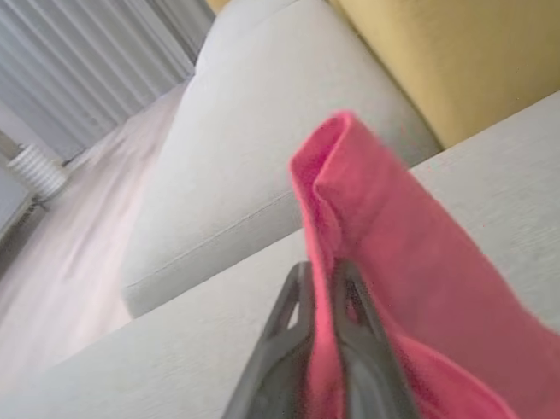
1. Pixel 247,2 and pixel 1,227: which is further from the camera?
Pixel 1,227.
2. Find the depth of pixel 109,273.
About 5.5 ft.
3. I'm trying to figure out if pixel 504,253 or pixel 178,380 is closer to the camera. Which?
Pixel 504,253.
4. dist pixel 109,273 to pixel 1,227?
About 4.8 ft.
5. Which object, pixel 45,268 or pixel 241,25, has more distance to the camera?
Pixel 45,268.
